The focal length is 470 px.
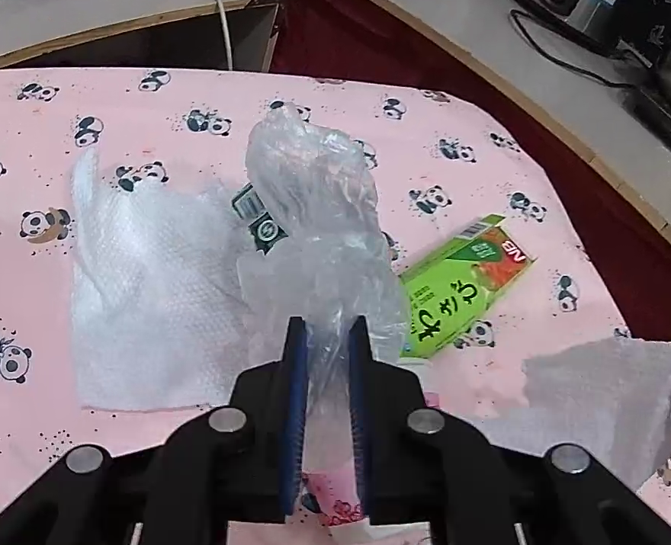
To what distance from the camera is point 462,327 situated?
11.05 inches

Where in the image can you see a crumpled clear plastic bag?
(319, 201)

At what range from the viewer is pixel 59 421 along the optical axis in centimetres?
19.9

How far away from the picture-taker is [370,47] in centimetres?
62.2

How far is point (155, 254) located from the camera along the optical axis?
0.270m

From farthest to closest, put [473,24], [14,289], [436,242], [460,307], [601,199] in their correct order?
1. [473,24]
2. [601,199]
3. [436,242]
4. [460,307]
5. [14,289]

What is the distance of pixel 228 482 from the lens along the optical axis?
7.3 centimetres

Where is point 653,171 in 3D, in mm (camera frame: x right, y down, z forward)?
(399, -111, 477)

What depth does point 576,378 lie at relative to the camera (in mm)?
185

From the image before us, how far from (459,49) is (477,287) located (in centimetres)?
34.5

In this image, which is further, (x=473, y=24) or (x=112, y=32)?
(x=473, y=24)

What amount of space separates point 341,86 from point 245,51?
1.042ft

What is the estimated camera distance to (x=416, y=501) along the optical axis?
7.2 cm

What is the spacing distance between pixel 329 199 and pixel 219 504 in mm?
125

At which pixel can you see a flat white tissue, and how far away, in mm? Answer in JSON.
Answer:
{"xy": [152, 300], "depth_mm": 253}

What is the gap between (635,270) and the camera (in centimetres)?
54.1

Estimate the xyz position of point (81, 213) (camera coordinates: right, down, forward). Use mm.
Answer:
(-162, -33, 267)

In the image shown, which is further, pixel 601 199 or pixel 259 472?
pixel 601 199

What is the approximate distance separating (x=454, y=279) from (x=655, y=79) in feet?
1.911

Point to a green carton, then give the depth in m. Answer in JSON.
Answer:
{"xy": [464, 281], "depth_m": 0.294}
